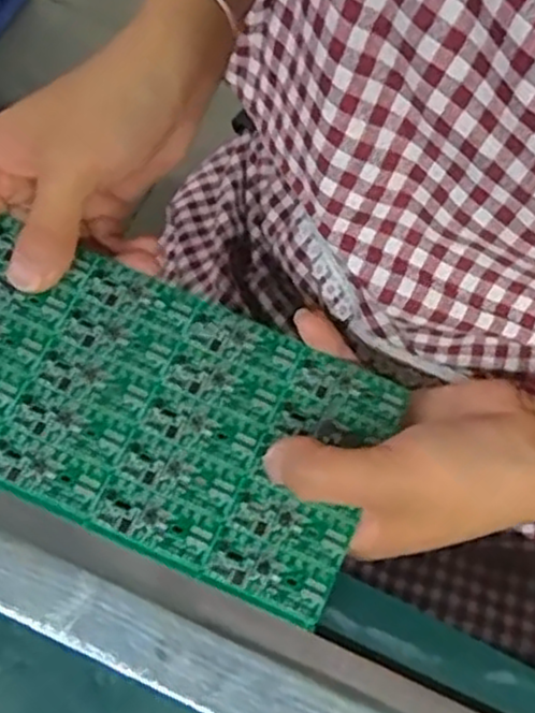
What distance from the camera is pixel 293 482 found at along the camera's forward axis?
0.29 m

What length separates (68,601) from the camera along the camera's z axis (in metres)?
0.30

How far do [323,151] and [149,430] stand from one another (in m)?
0.13

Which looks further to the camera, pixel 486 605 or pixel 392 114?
pixel 486 605

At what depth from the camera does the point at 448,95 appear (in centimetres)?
22.3

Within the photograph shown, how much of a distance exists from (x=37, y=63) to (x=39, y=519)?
1.13 metres

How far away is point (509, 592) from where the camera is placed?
1.422 ft

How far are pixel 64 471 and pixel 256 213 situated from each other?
214 mm

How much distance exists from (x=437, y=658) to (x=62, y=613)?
0.14 metres

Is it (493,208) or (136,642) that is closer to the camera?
(493,208)

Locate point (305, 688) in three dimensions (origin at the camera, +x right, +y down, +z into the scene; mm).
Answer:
(14, 121, 288)

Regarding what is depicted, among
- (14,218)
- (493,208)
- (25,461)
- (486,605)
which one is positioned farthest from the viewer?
(486,605)

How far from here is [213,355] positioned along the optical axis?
32.8 cm

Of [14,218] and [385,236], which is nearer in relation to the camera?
[385,236]

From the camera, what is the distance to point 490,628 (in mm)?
421

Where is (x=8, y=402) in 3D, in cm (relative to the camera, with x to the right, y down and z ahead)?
(-10.3, 1.8, 32.2)

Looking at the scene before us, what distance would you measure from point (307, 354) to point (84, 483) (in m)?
0.10

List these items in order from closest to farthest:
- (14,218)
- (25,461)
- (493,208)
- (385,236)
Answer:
(493,208) → (385,236) → (25,461) → (14,218)

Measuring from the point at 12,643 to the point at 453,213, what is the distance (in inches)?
8.93

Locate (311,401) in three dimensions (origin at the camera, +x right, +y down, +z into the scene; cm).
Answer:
(1.8, 1.8, 32.3)

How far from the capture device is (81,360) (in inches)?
12.88

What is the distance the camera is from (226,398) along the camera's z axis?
1.060 feet

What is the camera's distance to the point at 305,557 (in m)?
0.30
